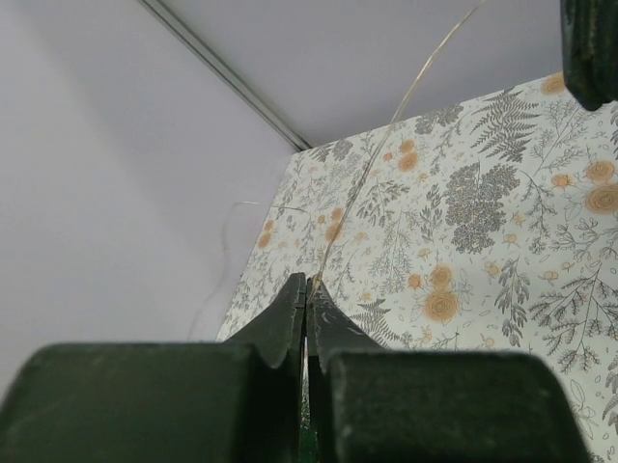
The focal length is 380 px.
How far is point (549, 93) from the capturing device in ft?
1.762

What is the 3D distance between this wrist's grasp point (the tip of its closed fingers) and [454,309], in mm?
376

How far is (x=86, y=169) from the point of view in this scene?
617 mm

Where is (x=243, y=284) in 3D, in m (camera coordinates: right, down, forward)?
(-0.143, 0.105, 0.808)

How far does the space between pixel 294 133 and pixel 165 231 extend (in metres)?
0.401

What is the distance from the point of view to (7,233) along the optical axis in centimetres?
53.9

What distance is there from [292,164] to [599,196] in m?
0.643

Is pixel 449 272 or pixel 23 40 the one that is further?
pixel 23 40

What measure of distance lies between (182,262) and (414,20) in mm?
587

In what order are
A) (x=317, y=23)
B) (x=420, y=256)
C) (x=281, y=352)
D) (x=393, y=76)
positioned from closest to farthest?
(x=281, y=352)
(x=420, y=256)
(x=317, y=23)
(x=393, y=76)

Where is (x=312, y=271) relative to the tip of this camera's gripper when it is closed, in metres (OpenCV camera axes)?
(0.006, 0.047, 0.534)

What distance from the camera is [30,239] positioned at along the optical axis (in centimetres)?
55.8

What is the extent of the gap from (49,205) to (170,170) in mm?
213

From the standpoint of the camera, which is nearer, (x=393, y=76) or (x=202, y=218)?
(x=393, y=76)

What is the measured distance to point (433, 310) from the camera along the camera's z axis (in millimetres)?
489

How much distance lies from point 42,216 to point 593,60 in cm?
67.8

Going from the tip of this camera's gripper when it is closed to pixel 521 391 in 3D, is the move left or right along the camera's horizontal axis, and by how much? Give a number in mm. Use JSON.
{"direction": "right", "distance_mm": 19}

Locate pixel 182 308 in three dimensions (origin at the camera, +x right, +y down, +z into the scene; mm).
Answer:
(-248, 141, 726)

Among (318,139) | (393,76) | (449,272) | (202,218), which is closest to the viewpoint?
(449,272)

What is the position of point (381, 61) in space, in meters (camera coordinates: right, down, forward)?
(0.128, -0.311, 0.670)

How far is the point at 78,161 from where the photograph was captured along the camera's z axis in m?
0.609

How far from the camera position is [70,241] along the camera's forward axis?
596 mm

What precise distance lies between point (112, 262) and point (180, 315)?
0.162 m

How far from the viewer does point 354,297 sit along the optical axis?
0.587 m

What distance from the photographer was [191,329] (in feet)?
2.417

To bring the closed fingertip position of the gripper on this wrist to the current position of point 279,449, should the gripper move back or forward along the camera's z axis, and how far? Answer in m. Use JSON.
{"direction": "back", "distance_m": 0.087}
